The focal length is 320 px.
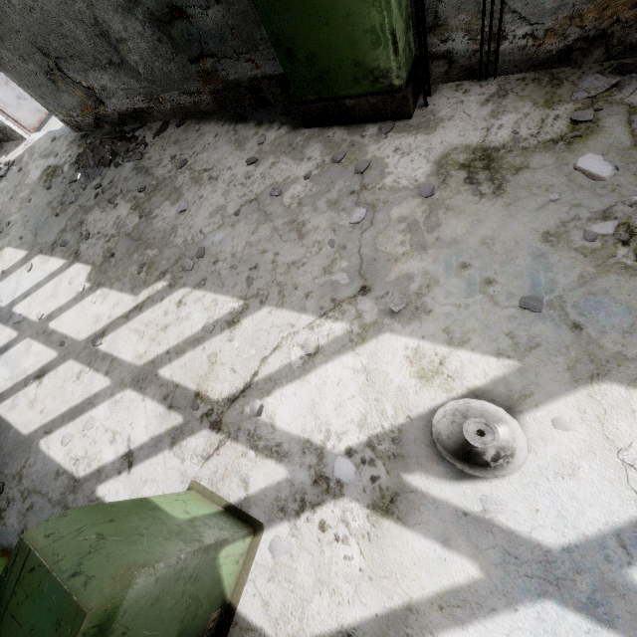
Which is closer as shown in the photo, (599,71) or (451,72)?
(599,71)

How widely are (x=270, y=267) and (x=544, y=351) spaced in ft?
8.70

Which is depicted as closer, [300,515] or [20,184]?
[300,515]

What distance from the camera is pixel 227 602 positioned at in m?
2.45

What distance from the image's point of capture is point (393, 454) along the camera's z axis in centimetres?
242

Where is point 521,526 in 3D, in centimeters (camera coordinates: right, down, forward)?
(127, 130, 200)

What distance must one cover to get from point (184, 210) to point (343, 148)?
7.86ft

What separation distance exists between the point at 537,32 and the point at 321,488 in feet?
14.6

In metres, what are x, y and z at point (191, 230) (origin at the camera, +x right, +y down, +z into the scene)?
(-1.74, -1.20, 4.36)

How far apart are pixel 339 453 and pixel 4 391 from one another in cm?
517

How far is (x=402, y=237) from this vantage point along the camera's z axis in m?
3.08

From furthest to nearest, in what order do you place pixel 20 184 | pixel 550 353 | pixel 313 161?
pixel 20 184, pixel 313 161, pixel 550 353

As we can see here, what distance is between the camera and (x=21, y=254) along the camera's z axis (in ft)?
19.9

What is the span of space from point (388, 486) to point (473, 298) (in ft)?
5.31

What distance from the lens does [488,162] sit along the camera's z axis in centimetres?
302

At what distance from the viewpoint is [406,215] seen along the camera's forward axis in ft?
10.3

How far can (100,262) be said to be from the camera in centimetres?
493

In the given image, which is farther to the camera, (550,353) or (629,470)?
(550,353)

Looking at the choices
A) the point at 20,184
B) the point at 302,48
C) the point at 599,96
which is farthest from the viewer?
the point at 20,184

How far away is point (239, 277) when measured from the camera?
370 cm

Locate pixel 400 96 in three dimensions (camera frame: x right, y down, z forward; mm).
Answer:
(870, -2356, 3373)

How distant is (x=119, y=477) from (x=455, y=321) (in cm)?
364

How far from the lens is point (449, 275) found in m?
2.77
